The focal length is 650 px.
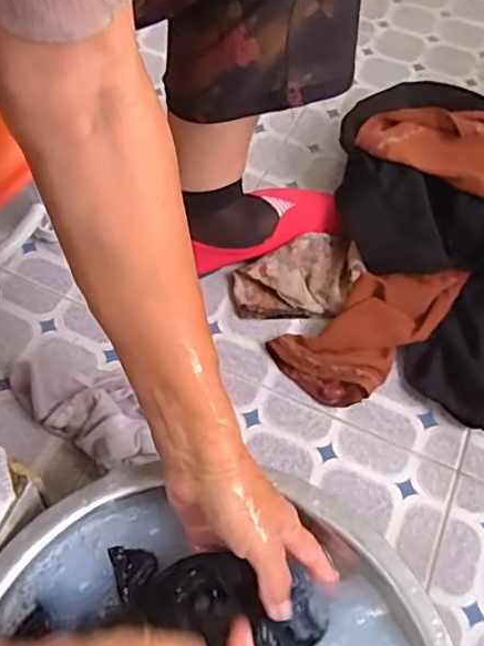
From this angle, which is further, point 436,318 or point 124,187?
point 436,318

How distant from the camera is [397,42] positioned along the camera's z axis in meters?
0.943

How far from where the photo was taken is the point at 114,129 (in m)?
0.350

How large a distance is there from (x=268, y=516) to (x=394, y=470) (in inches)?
8.71

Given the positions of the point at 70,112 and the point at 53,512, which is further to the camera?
the point at 53,512

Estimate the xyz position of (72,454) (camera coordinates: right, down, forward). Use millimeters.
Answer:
(-151, 117, 576)

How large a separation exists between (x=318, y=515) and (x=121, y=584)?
0.480ft

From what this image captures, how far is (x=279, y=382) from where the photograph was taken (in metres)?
0.638

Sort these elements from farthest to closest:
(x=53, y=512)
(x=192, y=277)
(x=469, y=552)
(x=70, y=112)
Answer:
(x=469, y=552)
(x=53, y=512)
(x=192, y=277)
(x=70, y=112)

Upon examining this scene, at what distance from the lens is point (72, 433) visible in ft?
1.910

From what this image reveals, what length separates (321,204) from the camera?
0.713 m

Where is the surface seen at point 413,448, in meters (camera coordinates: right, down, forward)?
(0.157, 0.115, 0.618)

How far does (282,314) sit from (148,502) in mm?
274

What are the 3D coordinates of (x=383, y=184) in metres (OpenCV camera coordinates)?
(0.145, -0.143, 0.679)

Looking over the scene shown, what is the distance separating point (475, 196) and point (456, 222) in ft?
0.113

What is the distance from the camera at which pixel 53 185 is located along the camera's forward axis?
36.6cm

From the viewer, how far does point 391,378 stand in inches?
25.73

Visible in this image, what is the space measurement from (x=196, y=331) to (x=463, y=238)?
1.198ft

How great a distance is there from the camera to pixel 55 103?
331 mm

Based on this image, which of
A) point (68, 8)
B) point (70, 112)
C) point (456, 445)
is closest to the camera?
point (68, 8)

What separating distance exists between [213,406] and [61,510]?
0.472 ft

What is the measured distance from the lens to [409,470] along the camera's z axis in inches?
23.76

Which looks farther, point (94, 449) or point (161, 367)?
point (94, 449)
